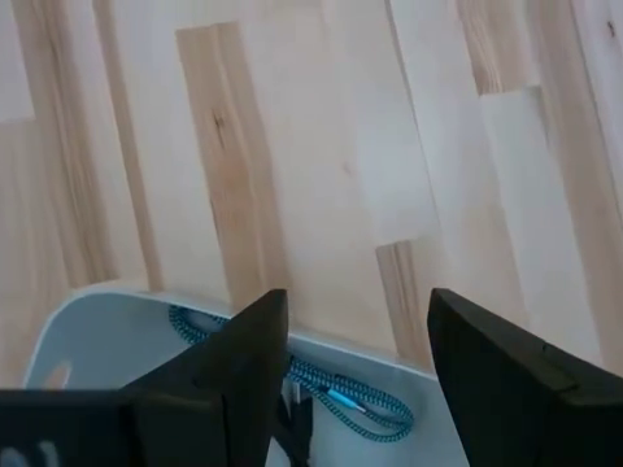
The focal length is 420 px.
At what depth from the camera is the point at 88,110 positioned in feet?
0.799

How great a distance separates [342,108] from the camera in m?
0.258

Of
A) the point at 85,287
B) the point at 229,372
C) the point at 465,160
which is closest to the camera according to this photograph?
the point at 229,372

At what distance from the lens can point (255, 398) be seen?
0.074 metres

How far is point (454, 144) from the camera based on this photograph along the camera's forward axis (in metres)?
0.264

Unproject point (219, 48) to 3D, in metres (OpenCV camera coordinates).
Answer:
(-0.055, -0.112, 0.252)

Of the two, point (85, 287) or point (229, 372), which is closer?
point (229, 372)

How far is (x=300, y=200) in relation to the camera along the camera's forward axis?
0.254m

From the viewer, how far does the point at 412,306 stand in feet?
0.845

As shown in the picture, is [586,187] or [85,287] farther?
[586,187]

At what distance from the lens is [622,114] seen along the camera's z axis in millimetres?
276

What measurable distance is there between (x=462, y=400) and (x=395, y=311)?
17.4cm

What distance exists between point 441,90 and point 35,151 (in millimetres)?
247

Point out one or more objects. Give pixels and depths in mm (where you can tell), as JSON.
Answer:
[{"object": "teal cable", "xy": [353, 395]}, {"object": "pale tray", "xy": [95, 339], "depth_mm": 239}]

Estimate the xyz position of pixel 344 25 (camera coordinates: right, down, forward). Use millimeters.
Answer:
(21, -130, 260)

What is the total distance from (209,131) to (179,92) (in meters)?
0.029

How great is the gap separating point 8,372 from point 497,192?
0.309 m

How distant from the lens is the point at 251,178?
25.1 cm
